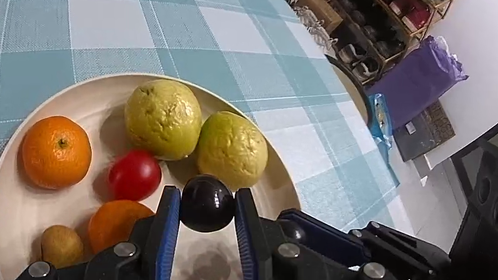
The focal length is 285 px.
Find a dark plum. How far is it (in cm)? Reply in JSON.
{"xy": [206, 210], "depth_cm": 11.6}
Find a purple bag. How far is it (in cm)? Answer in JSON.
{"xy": [418, 77], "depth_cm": 113.3}
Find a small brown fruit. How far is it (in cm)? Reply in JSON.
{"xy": [61, 246], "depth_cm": 11.8}
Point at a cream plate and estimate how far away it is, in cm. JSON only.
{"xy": [3, 184], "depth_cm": 12.1}
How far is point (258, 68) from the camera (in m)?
0.312
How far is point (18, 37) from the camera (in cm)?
19.4
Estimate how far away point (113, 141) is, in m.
0.185
